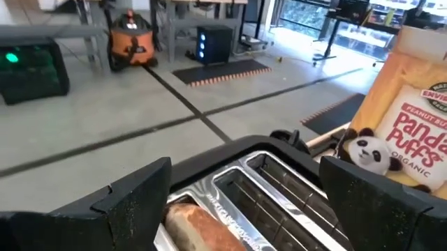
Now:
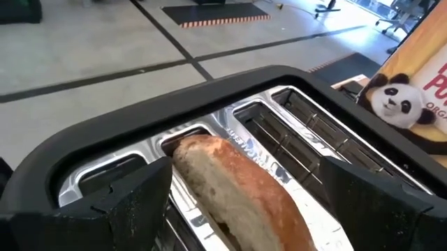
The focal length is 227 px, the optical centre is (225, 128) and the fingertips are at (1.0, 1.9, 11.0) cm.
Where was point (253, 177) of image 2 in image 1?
[215, 234]
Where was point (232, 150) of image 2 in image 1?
[201, 215]
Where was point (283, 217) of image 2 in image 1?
out of view
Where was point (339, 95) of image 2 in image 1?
[305, 156]
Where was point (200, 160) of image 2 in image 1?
[182, 222]
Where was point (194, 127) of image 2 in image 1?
[182, 195]
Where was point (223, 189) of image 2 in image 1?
[198, 245]
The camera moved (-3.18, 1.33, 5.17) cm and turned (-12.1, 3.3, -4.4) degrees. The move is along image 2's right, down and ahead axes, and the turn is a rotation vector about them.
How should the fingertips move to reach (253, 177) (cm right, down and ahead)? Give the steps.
Same point in image 1: (215, 234)
Lens distortion: small
With the camera's turn undone = (215, 234) rotated by (12.1, -3.3, 4.4) degrees = (197, 179)
Shift in x = 197 − 253 = -56 px
Pixels from centre = 197 − 225 = -28 px
Depth = (focal length × move right − pixels from centre × move ahead) / shift = (227 × (-3.18) − (-28) × 5.17) / (-56) = (-721.86 − (-144.76)) / (-56) = -577.1 / (-56) = 10.3 cm
Right of the camera = (x − centre x) × depth / focal length = (253 − 225) × 10.3 / 227 = 1.3 cm
Down from the camera = (y − centre y) × depth / focal length = (177 − 128) × 10.3 / 227 = 2.2 cm
From the fingertips = (right, down, depth) − fingertips = (1.3, 2.2, 10.3) − (1.0, 1.9, 11.0) = (0.3, 0.3, -0.7) cm
Between the fingers? yes
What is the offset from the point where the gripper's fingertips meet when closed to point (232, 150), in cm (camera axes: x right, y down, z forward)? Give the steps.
Same point in image 1: (201, 215)
Lens distortion: small
With the camera's turn undone = (201, 215) rotated by (12.1, -3.3, 4.4) degrees = (185, 161)
Shift in x = 185 − 232 = -47 px
Pixels from centre = 185 − 225 = -40 px
Depth = (focal length × move right − pixels from centre × move ahead) / shift = (227 × (-3.18) − (-40) × 5.17) / (-47) = (-721.86 − (-206.8)) / (-47) = -515.06 / (-47) = 11.0 cm
Right of the camera = (x − centre x) × depth / focal length = (232 − 225) × 11.0 / 227 = 0.3 cm
Down from the camera = (y − centre y) × depth / focal length = (150 − 128) × 11.0 / 227 = 1.1 cm
From the fingertips = (right, down, depth) − fingertips = (0.3, 1.1, 11.0) − (1.0, 1.9, 11.0) = (-0.7, -0.8, 0.0) cm
Between the fingers? yes
